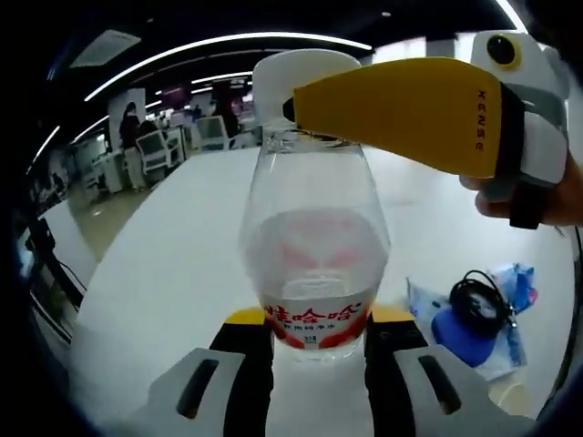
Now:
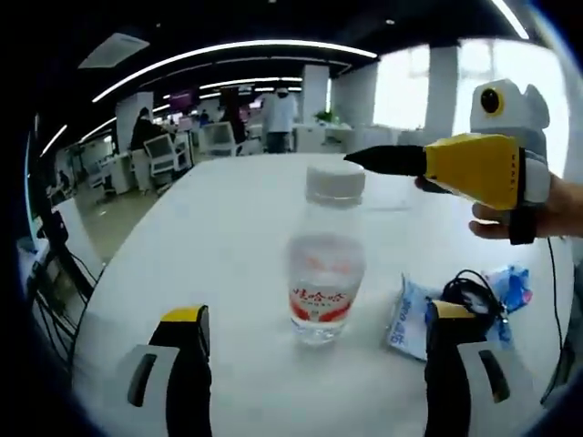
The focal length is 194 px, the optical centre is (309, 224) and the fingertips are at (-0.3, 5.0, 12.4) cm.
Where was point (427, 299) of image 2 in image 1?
[434, 304]
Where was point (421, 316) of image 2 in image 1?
[428, 324]
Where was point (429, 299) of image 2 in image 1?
[436, 305]
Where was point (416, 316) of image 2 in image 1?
[425, 324]
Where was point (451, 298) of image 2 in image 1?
[458, 301]
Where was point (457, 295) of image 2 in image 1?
[465, 298]
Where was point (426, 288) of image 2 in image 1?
[433, 292]
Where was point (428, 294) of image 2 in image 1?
[435, 299]
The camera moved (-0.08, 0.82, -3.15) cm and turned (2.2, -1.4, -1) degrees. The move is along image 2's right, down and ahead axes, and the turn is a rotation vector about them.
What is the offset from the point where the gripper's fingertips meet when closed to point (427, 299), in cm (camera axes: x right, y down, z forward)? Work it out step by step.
Match in image 1: (434, 304)
Lens distortion: too large to triangulate
Estimated depth ≈ 21.3 cm
Right of the camera ≈ 16.1 cm
Down from the camera ≈ 10.2 cm
From the fingertips = (right, down, depth) - fingertips = (16.1, 10.2, 21.3) - (-0.3, 5.0, 12.4) = (16.4, 5.2, 8.9) cm
Would the fingertips close on that exact spot? no
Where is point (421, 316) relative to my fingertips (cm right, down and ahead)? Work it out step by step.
Match in image 1: (428, 324)
Lens distortion: too large to triangulate
Estimated depth ≈ 19.2 cm
Right of the camera ≈ 14.0 cm
Down from the camera ≈ 11.5 cm
From the fingertips = (right, down, depth) - fingertips = (14.0, 11.5, 19.2) - (-0.3, 5.0, 12.4) = (14.3, 6.5, 6.8) cm
Would the fingertips close on that exact spot? no
